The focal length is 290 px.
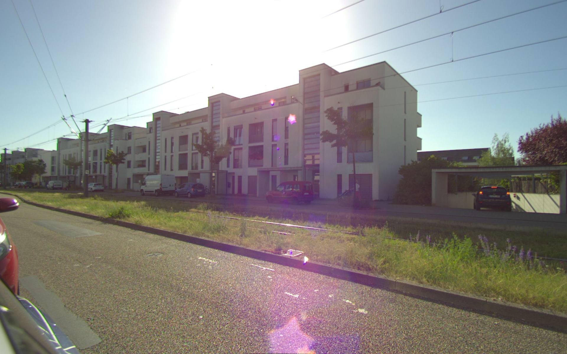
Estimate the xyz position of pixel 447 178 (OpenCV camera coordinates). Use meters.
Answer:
(12.60, 0.20, 22.07)

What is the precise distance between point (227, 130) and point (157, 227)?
31036 mm

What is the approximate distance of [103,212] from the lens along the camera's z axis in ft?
39.3

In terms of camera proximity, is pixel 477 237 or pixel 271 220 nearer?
pixel 477 237

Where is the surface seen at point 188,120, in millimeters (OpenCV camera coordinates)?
(-14393, -8556, 46787)

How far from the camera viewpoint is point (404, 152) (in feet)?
102

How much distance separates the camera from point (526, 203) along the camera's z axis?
24565 millimetres

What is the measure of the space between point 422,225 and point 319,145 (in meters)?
18.7

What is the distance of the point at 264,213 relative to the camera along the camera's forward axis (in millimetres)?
14882

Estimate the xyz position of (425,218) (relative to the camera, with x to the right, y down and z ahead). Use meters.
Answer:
(6.63, 1.86, 13.30)

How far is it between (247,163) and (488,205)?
24991mm

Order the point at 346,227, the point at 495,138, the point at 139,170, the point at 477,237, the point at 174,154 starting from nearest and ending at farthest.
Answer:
the point at 477,237 < the point at 346,227 < the point at 174,154 < the point at 495,138 < the point at 139,170

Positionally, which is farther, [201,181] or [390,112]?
[201,181]

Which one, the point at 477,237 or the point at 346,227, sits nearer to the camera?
the point at 477,237

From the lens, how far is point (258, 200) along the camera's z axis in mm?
27739

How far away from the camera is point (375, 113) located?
25746mm

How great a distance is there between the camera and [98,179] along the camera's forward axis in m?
58.2

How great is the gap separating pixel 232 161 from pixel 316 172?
11.2m

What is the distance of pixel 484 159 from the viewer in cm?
5023

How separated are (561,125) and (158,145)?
51424mm

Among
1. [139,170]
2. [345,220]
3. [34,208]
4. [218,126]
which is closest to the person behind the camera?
[345,220]

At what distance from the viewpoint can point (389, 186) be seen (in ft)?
89.3

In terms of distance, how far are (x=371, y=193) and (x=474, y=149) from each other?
5334 cm
